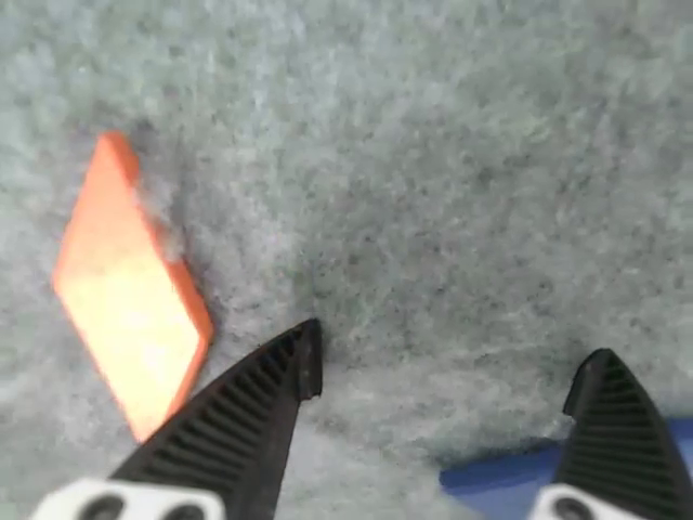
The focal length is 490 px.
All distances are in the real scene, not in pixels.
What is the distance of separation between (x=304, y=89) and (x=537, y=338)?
0.080 m

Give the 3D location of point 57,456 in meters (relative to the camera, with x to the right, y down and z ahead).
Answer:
(-0.077, 0.050, 0.126)

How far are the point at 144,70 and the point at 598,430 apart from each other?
11.4 cm

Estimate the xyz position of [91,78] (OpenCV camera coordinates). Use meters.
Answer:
(-0.055, -0.038, 0.101)

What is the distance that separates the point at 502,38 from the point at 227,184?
66mm

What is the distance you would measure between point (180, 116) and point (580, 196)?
0.294 feet

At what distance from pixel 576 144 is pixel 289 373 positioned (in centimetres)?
8.0

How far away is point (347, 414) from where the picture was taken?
124 mm

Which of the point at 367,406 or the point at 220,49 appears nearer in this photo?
the point at 220,49

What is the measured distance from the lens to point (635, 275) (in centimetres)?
11.6

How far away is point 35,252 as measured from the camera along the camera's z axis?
111 millimetres

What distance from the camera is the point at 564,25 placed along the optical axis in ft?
0.332

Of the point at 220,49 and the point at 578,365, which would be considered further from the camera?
the point at 578,365

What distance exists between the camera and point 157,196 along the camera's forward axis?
0.354 ft

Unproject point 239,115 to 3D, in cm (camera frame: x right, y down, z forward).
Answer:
(-2.5, -3.1, 10.4)

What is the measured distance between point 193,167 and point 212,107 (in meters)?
0.013

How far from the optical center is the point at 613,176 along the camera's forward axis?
4.32 inches

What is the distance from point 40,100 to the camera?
10.2 cm

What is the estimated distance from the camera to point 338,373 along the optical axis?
0.395 ft

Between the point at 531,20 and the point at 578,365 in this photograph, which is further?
the point at 578,365

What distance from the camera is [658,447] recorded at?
0.085m
